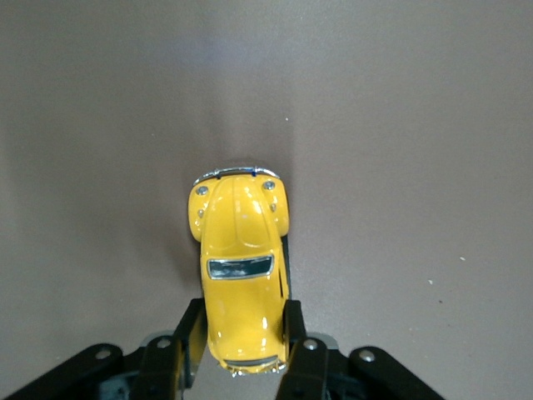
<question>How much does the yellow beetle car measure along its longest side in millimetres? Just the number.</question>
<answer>93</answer>
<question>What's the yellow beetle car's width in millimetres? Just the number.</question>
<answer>37</answer>
